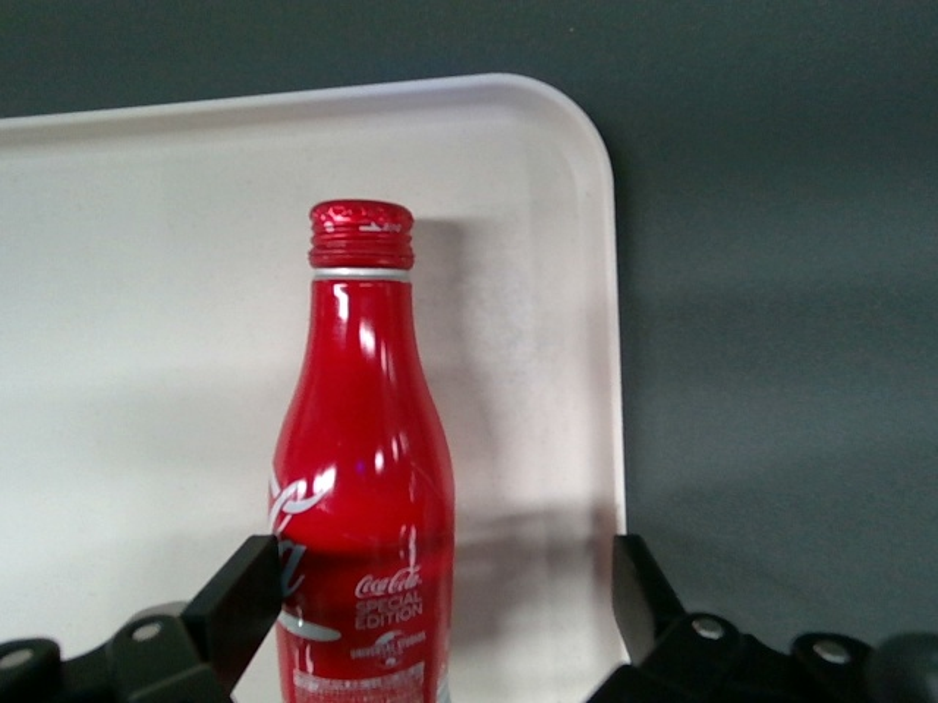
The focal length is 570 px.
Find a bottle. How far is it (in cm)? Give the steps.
Pixel: (359, 506)
Opposite edges: (276, 451), (447, 451)
Span in the image = 447 - 276 = 171 px
Real span ≈ 4.5 cm
Depth = focal length × real span / span in the image = 570 × 4.5 / 171 = 15.0 cm
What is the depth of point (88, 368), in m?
0.197
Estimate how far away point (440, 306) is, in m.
0.187
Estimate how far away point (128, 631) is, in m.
0.095
